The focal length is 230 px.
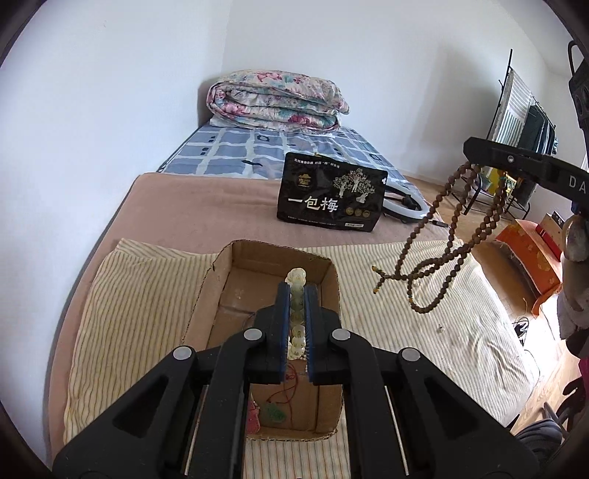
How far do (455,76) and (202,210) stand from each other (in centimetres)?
221.5

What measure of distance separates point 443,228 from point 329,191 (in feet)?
1.455

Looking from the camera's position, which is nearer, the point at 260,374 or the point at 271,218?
the point at 260,374

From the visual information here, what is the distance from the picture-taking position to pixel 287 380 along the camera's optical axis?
244mm

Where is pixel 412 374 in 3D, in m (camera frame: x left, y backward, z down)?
(-0.037, -0.055, 0.045)

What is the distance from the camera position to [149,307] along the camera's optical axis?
272 mm

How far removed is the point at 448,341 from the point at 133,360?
515mm

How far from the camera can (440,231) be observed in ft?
2.004

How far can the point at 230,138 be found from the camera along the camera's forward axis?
90.3 centimetres

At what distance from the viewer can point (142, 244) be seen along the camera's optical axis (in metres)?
0.355

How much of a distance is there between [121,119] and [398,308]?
27.88 inches

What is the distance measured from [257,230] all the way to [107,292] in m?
0.320

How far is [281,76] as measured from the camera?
0.936 metres

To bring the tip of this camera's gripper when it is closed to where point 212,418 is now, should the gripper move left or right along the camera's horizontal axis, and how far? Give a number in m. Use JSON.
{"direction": "left", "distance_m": 0.021}

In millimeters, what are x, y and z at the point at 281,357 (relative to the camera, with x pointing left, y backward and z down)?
(5, -71, 44)

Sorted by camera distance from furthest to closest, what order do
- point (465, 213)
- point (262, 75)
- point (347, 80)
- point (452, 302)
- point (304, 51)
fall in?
point (465, 213)
point (347, 80)
point (304, 51)
point (262, 75)
point (452, 302)

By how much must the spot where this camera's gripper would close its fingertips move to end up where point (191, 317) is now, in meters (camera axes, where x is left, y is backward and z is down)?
(0.117, -0.096, 0.062)

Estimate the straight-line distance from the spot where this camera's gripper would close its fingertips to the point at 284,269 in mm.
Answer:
236

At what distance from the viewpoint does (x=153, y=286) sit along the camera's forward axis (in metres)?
0.300

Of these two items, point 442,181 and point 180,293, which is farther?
point 442,181

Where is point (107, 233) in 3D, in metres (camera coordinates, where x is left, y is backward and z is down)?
(0.394, -0.355, 0.002)

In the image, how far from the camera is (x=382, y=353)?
7.0 centimetres

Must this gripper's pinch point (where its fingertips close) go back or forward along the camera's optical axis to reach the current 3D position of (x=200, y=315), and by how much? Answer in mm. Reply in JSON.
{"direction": "forward", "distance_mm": 116}

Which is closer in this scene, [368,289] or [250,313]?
[250,313]

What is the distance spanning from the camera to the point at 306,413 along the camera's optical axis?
0.212 m

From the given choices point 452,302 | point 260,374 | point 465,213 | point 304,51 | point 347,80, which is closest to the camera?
point 260,374

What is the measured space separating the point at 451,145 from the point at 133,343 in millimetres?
2505
